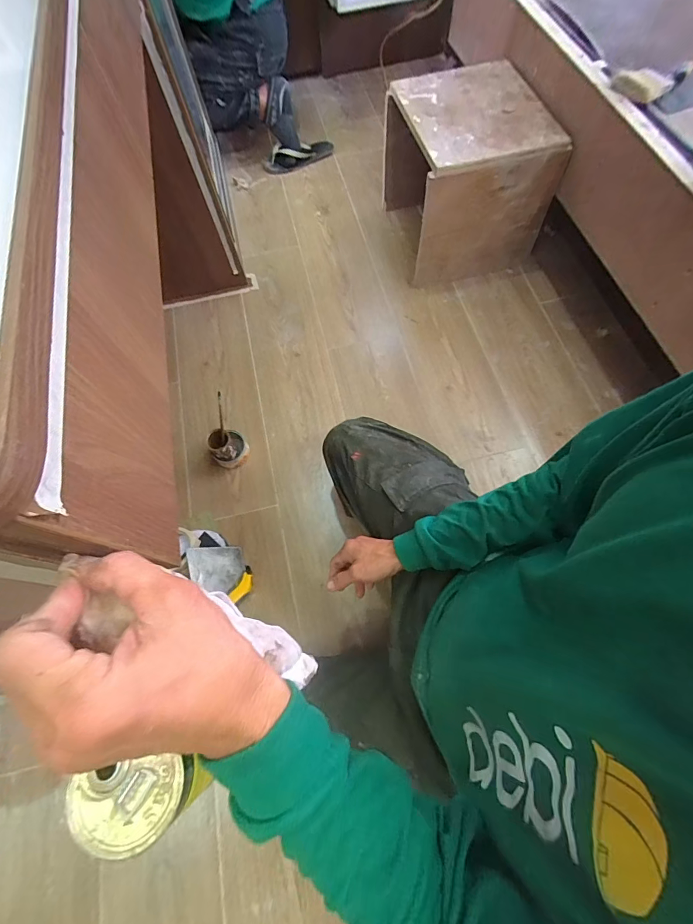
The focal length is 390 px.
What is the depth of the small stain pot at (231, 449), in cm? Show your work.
Opposite edges: (208, 449), (249, 449)
Physical size ≈ 9.7 cm
Size in the image = 249 - 208 = 41 px
Distance = focal length · physical size / size in the image = 390 · 9.7 / 41 = 92.3 cm
